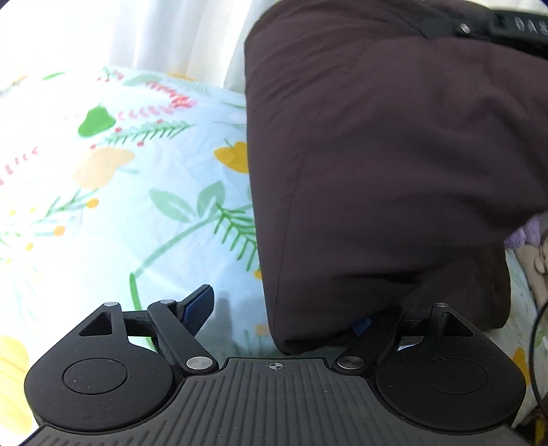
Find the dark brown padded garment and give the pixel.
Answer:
(394,164)

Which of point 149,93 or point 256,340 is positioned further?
point 149,93

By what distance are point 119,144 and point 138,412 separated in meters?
0.283

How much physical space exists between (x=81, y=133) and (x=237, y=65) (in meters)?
0.363

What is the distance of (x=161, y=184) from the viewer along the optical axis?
0.220m

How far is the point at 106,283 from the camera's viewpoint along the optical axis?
14.6 cm

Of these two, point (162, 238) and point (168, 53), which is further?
point (168, 53)

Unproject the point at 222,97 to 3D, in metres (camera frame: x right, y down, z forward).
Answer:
(-0.087, -0.211, 0.383)

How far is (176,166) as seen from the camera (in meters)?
0.240

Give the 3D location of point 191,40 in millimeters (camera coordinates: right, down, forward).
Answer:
(-171, -378, 407)

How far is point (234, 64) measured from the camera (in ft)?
1.519

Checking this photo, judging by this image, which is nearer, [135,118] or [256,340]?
[256,340]

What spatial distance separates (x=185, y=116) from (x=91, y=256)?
0.233 m

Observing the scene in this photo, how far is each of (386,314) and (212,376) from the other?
2.58 inches

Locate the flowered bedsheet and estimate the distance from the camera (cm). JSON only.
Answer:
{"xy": [113, 212], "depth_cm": 18.4}

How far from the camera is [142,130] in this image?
0.880 ft

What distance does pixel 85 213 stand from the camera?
17.4cm

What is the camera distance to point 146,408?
1.56 inches

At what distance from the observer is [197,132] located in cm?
29.0
